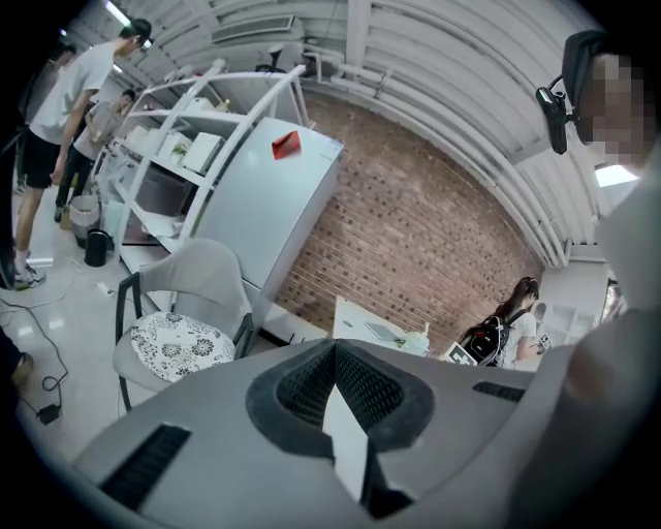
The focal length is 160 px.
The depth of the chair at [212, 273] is 2.1 ft.
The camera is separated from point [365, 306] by 4.6 ft.
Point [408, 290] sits 4.6 ft from the camera.
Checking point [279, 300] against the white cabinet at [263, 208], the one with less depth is the white cabinet at [263, 208].
